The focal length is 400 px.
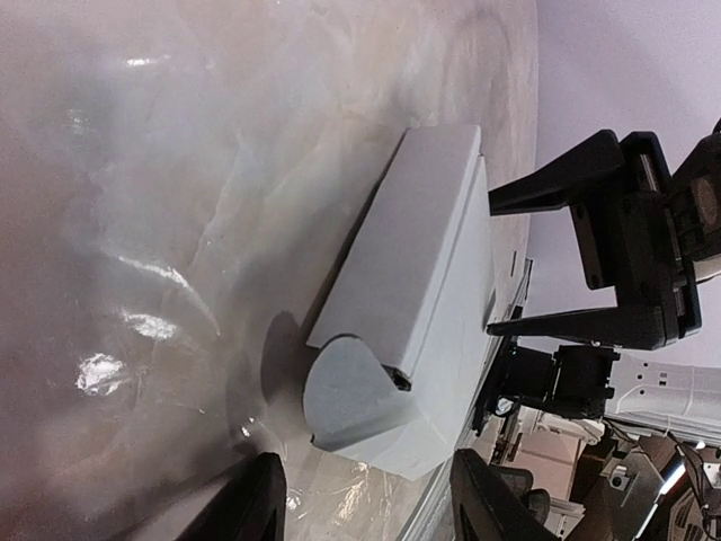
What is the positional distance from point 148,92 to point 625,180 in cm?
19.5

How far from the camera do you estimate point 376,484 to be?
0.18 metres

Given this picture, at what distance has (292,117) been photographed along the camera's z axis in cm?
8.0

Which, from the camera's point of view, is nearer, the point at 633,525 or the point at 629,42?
the point at 629,42

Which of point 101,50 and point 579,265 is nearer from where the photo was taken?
point 101,50

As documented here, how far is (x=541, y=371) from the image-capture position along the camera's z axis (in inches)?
17.93

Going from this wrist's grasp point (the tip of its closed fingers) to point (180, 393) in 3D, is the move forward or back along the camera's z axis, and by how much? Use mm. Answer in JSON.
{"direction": "back", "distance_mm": 26}

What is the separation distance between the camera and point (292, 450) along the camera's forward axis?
106 mm

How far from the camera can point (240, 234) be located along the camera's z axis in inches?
2.96

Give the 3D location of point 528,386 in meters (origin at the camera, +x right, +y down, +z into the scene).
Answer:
(0.209, 0.143, 0.455)

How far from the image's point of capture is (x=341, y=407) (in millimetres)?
83

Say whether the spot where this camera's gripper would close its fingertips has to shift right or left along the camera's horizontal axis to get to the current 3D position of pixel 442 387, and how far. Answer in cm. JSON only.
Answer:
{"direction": "right", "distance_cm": 2.4}

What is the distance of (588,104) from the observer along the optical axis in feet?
1.45

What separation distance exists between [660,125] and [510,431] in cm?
118.3

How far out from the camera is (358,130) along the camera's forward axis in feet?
0.34

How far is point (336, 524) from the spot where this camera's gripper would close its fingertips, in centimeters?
7.9

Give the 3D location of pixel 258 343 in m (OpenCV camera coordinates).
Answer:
(-0.023, 0.016, 0.086)

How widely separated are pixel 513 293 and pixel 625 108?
0.980 feet

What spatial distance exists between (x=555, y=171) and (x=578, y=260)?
496mm

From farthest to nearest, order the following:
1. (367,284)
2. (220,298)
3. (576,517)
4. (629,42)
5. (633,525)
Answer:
(576,517)
(633,525)
(629,42)
(367,284)
(220,298)

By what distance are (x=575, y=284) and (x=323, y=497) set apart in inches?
24.16

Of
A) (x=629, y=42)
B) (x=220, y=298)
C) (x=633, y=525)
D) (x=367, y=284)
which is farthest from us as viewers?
(x=633, y=525)

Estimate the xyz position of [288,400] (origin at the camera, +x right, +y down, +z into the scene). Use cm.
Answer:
(-1.9, 3.4, 10.1)

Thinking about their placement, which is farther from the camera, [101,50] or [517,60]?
[517,60]

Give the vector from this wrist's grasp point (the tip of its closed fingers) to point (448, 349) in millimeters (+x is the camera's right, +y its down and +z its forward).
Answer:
(25, -27, 23)

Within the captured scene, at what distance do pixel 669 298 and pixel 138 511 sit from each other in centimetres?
19.8

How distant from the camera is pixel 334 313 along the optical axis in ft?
0.31
